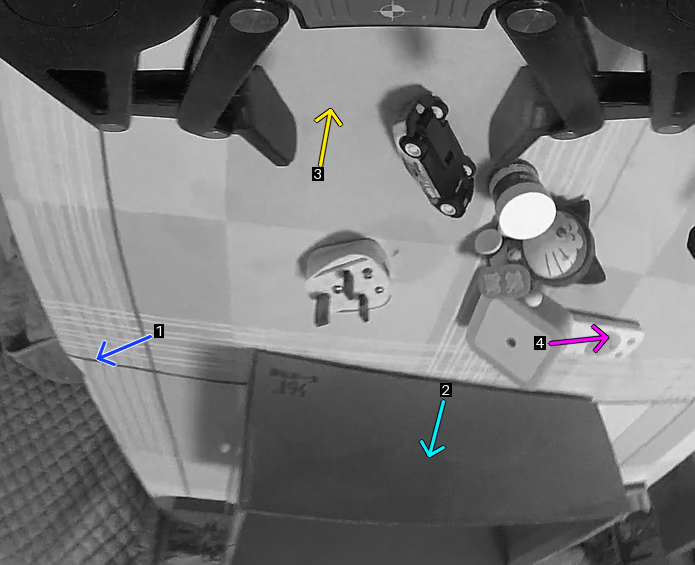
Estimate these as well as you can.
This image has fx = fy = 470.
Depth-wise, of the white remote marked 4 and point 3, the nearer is point 3.
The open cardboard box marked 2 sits 13 inches from the camera.
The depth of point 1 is 15 inches.
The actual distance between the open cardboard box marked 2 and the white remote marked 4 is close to 6 inches.
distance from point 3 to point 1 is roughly 12 inches
